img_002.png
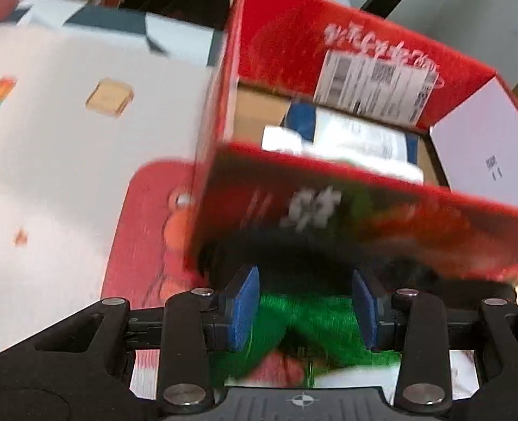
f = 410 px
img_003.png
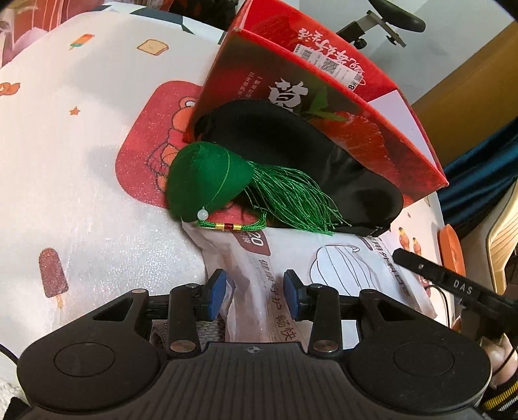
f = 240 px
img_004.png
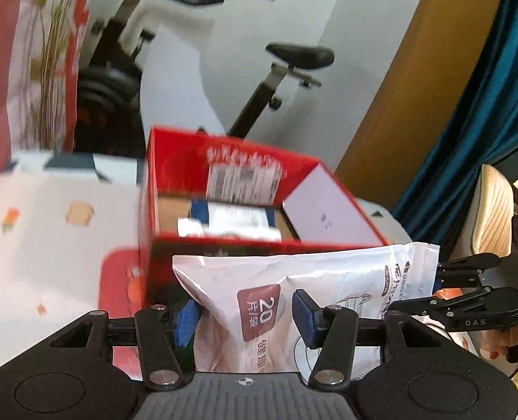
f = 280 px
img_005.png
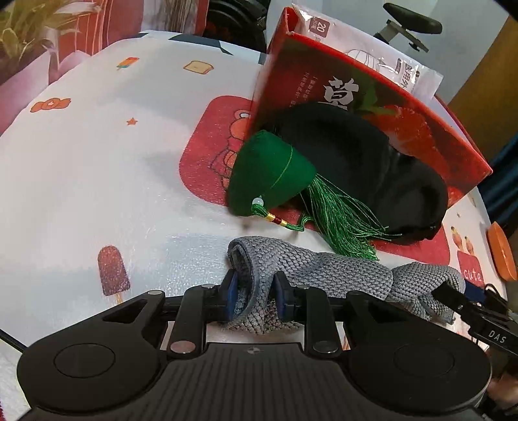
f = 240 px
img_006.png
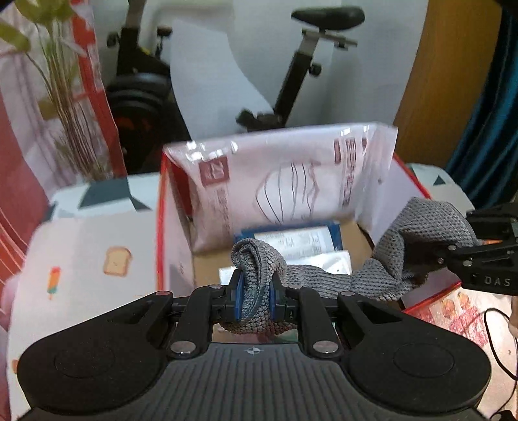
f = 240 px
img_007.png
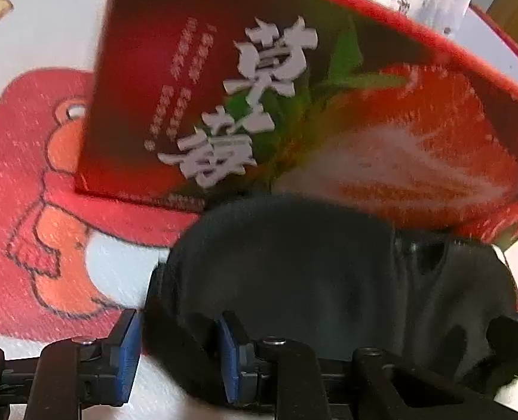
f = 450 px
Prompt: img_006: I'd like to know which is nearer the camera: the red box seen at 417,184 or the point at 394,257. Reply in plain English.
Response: The point at 394,257 sits closer.

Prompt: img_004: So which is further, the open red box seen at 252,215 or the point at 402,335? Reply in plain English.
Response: The more distant is the open red box seen at 252,215.

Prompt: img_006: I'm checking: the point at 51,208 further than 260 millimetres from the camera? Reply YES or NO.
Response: YES

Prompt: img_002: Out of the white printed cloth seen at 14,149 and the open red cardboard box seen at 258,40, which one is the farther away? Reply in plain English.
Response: The open red cardboard box, by depth.

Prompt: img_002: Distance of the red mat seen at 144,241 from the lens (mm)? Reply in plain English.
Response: About 285 millimetres.

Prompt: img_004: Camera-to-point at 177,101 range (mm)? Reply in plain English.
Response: Around 883 millimetres.

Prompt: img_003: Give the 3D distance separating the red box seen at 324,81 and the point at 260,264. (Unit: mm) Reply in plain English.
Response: Approximately 139 millimetres.

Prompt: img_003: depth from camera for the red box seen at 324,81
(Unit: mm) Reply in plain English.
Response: Around 152 millimetres.

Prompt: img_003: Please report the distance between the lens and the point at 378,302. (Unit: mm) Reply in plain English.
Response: It's about 80 millimetres away.

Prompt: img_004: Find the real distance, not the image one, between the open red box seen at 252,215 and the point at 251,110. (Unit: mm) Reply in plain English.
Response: Around 678 millimetres.

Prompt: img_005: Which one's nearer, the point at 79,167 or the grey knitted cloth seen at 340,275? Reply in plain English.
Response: The grey knitted cloth seen at 340,275 is closest.

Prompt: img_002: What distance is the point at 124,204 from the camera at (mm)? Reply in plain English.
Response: It's 298 millimetres away.

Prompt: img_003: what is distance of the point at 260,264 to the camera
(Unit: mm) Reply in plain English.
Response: Estimated at 156 millimetres.

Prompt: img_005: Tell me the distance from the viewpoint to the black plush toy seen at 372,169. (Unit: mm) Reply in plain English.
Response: The black plush toy seen at 372,169 sits about 191 millimetres away.

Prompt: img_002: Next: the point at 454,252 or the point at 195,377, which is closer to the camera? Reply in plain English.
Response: The point at 195,377 is closer.

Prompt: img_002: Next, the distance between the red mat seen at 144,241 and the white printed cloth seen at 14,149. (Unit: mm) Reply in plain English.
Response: Straight line: 141 millimetres.

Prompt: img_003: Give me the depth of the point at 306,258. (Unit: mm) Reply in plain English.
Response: Roughly 179 millimetres.

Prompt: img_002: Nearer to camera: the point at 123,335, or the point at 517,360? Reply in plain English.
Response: The point at 517,360, by the look of it.

